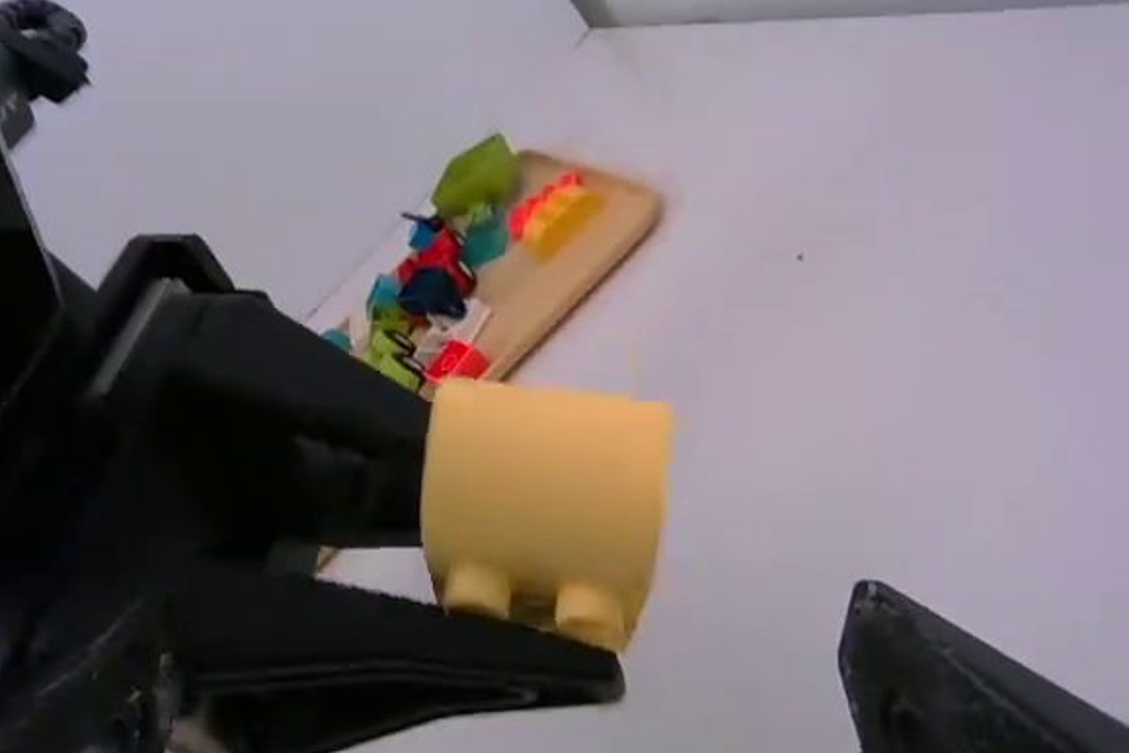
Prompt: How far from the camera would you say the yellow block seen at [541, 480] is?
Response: 0.101 meters

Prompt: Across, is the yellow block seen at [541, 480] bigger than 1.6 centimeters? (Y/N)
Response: Y

